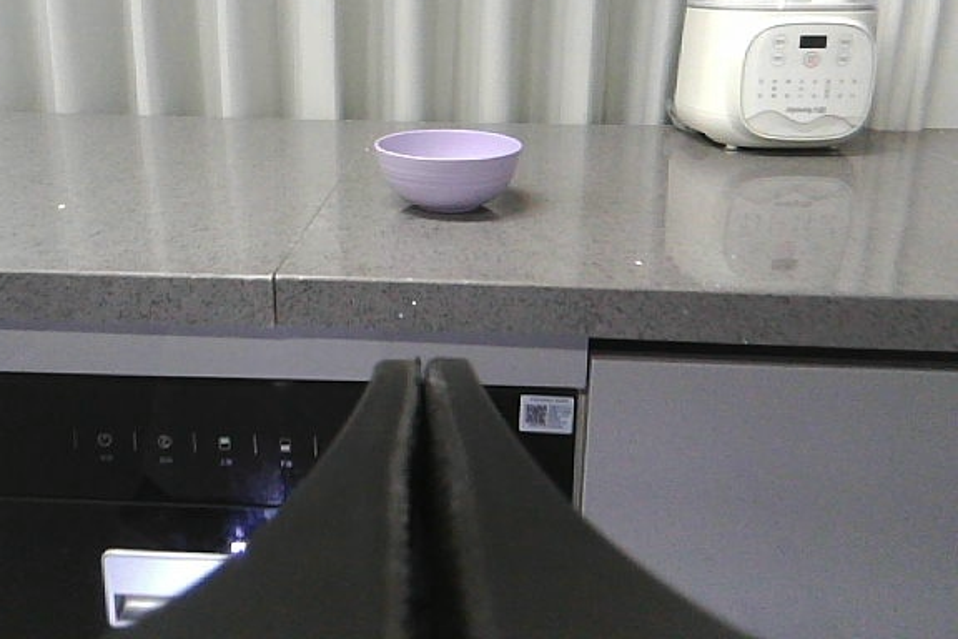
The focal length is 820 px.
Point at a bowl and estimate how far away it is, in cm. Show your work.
Location: (443, 168)
Edge pixels: (383, 170), (513, 170)
Size in pixels = 513 - 383 = 130 px
True size: about 11.1 cm
Distance = focal length * true size / size in pixels = 820 * 11.1 / 130 = 70.0 cm
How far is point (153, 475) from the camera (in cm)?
64.4
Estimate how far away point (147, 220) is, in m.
0.701
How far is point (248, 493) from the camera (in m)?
0.644
